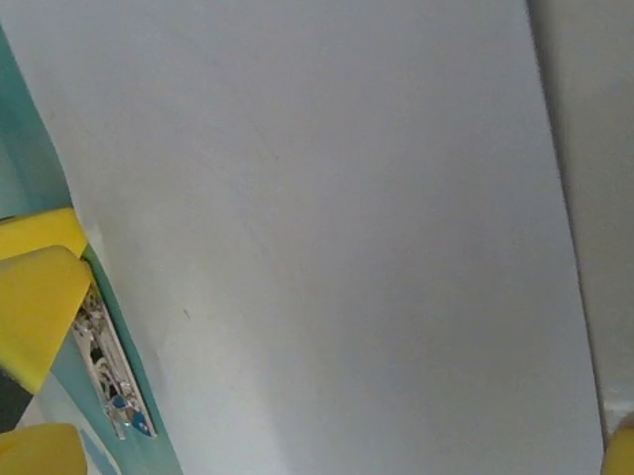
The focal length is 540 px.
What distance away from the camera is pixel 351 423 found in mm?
144

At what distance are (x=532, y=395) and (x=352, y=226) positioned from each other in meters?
0.049

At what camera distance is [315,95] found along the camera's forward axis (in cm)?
11.0

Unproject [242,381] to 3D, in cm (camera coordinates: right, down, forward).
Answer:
(-2.6, 5.0, 18.4)

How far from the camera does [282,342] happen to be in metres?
0.154

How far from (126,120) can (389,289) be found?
10.9 cm

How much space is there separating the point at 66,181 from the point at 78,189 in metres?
0.016

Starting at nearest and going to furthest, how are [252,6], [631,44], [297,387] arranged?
[631,44] → [252,6] → [297,387]

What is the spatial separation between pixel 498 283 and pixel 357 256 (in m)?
0.034

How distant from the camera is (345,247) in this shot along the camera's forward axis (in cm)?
12.0

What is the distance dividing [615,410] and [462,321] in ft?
0.099

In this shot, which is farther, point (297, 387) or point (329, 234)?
point (297, 387)

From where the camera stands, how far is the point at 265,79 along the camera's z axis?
0.120m

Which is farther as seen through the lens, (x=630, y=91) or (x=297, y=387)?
(x=297, y=387)

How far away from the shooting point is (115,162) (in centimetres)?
19.3

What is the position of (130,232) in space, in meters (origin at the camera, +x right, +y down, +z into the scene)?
(-0.071, -0.002, 0.206)

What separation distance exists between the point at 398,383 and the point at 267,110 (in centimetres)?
6.9

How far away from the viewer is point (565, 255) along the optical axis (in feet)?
0.273

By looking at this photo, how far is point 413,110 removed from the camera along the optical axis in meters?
0.095

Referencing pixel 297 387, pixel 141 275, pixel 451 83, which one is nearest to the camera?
pixel 451 83

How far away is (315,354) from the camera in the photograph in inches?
5.68

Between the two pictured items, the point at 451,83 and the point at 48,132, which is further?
the point at 48,132

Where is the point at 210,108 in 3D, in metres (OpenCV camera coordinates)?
(-0.027, -0.033, 0.139)
